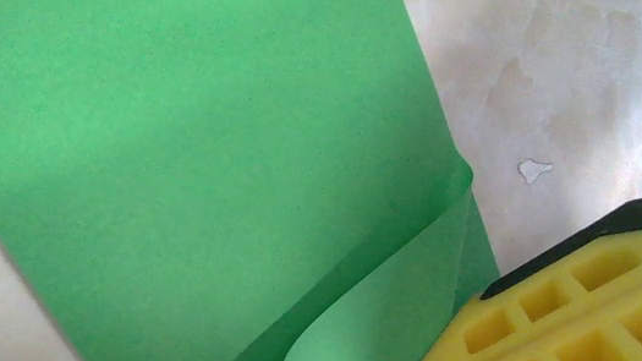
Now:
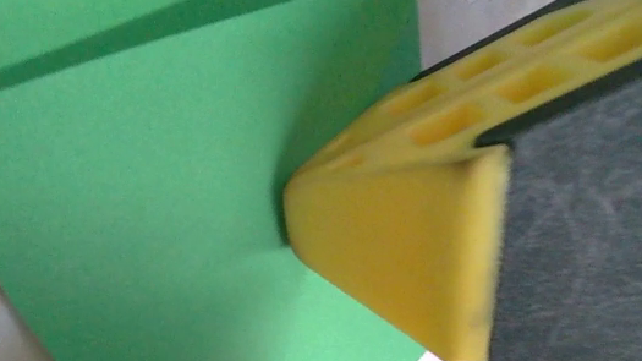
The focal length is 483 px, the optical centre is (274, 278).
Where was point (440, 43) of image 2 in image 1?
[508, 228]
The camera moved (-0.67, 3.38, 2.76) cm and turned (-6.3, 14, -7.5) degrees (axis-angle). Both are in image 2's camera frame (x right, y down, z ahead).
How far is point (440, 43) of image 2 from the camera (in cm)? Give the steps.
Match in image 1: (508, 228)
Lens distortion: small
Corrected for the turn = (508, 228) rotated by (6.3, -14, 7.5) degrees = (385, 202)
Disparity in y = 202 - 43 = 159 px
Pixels from centre = 202 - 278 = -76 px
Depth = (focal length × move down - pixels from centre × move ahead) / disparity = (483 × 3.38 - (-76) × 2.76) / 159 = (1632.54 - (-209.76)) / 159 = 1842.3 / 159 = 11.6 cm
